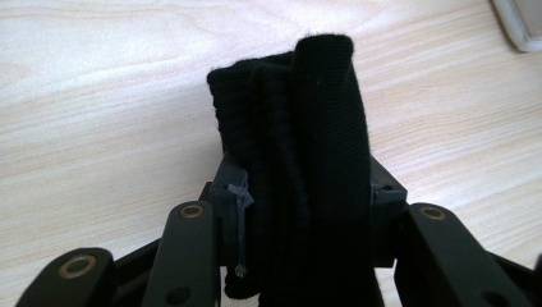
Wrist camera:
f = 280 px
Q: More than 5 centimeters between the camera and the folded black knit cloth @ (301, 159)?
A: yes
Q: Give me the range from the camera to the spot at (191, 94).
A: The camera sees the spot at (191, 94) at a depth of 14.6 centimeters.
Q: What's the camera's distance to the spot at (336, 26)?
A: The camera's distance to the spot at (336, 26) comes out to 16.7 centimeters.
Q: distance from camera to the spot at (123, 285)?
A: The distance from the camera to the spot at (123, 285) is 6.4 centimeters.
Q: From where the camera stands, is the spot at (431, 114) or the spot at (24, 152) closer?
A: Looking at the spot at (431, 114) and the spot at (24, 152), the camera sits closer to the spot at (24, 152).
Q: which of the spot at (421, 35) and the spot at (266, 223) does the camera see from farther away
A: Depth comparison of the spot at (421, 35) and the spot at (266, 223): the farther is the spot at (421, 35).
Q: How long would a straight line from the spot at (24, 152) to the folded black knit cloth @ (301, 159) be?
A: The Euclidean distance from the spot at (24, 152) to the folded black knit cloth @ (301, 159) measures 13.3 centimeters.
